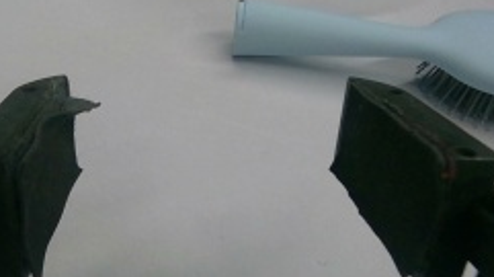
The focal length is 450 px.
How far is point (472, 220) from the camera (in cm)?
7.8
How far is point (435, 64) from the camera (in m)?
0.230
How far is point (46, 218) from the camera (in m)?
0.088
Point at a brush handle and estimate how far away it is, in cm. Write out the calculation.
Position in the image: (279, 29)
Edges: (236, 27), (439, 33)
Apparent size = sqrt((439 - 236)^2 + (33 - 27)^2) = 203 px
True size ≈ 10.7 cm
Depth = focal length * true size / apparent size = 450 * 10.7 / 203 = 23.7 cm
